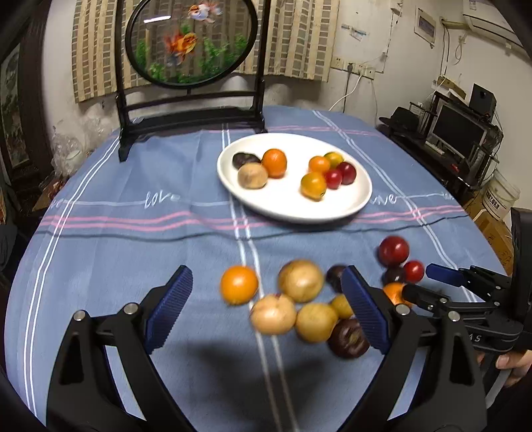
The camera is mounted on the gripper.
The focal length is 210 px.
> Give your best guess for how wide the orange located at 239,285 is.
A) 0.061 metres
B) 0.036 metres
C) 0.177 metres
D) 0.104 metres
B
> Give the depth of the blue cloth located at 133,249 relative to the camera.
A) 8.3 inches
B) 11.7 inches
A
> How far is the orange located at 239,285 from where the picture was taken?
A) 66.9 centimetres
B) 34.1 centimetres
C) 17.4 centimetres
C
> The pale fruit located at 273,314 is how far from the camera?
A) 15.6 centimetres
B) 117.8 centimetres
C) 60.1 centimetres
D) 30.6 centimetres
A
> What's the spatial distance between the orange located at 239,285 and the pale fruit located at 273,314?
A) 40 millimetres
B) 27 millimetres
A
